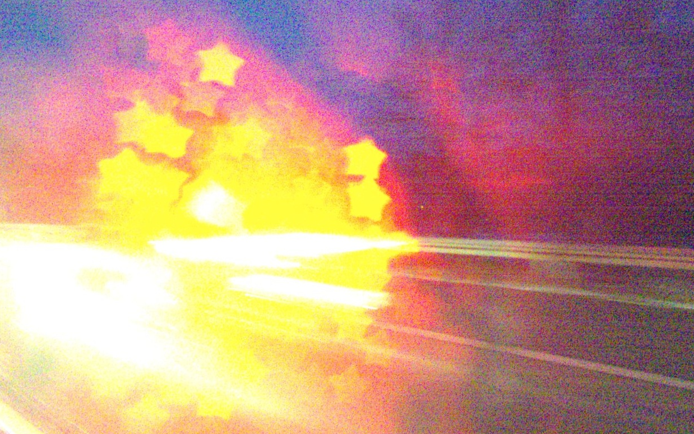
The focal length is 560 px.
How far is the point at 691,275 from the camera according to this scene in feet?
30.1

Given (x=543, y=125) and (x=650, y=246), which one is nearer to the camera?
(x=650, y=246)

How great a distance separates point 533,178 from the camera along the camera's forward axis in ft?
82.4

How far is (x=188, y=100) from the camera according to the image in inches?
2445

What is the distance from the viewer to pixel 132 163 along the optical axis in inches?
2246

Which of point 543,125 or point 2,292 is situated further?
point 543,125

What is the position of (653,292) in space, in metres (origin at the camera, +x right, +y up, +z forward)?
(4.62, -1.11, 8.09)

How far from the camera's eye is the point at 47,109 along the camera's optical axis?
3.52 meters

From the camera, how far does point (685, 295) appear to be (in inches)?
303

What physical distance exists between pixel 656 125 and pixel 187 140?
4937cm

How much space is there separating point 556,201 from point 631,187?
11.4ft

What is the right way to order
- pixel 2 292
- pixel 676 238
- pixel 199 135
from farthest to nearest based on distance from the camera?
pixel 199 135, pixel 2 292, pixel 676 238

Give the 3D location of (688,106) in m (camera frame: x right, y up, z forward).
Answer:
(14.71, 4.64, 22.71)

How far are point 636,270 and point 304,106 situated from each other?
34039 millimetres

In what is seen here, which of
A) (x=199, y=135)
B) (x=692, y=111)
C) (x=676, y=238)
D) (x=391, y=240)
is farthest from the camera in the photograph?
(x=199, y=135)

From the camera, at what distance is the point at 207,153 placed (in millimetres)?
61911

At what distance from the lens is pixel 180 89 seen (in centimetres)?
6255

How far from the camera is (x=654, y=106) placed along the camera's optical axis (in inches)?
869

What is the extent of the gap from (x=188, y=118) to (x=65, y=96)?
6454 centimetres

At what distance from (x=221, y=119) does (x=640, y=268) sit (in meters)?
59.4

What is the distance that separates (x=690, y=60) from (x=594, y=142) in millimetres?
7301

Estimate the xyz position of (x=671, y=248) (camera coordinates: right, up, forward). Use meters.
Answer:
(4.71, -0.44, 7.76)

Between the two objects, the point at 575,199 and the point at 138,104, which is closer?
the point at 575,199
